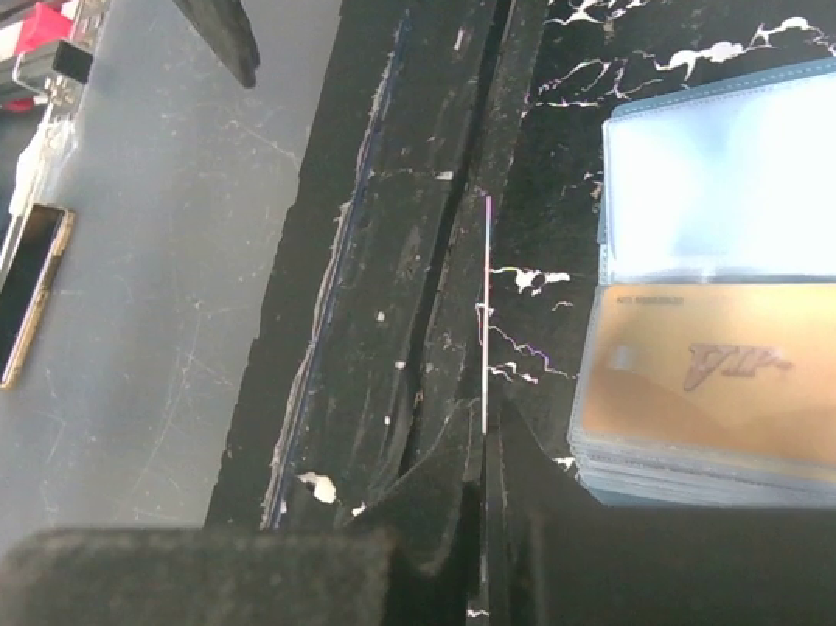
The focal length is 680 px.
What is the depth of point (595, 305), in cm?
24.7
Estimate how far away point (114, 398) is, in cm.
47.4
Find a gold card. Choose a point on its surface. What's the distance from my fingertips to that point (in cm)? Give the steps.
Where the fingertips would meet: at (488, 415), depth ≈ 14.9 cm
Gold card: at (726, 361), depth ≈ 21.3 cm
Ahead = object depth - fingertip depth = 21.3 - 14.9 = 6.4 cm
Right of the fingertips ≈ 7.5 cm
Down from the fingertips ≈ -0.9 cm
Total distance = √(ahead² + right² + down²) = √(6.4² + 7.5² + (-0.9)²) = 9.9 cm
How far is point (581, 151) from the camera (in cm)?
28.8
